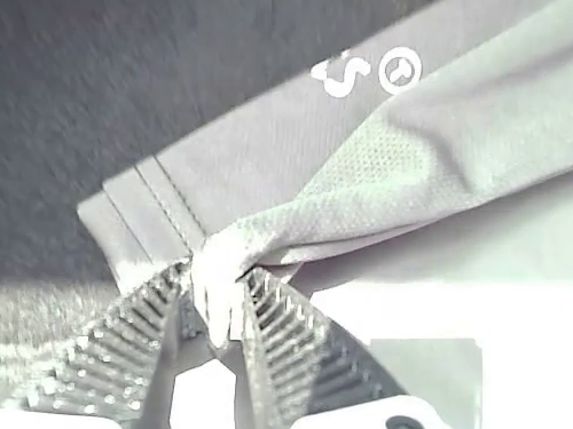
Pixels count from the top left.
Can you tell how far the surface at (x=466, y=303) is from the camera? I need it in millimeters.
About 146 mm
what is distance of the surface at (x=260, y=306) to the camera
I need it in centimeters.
About 11.6 cm
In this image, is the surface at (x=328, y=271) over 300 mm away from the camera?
No
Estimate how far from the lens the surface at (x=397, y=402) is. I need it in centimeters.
About 8.2 cm
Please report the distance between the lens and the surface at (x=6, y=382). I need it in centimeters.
About 16.1 cm
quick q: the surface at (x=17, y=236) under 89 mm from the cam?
No
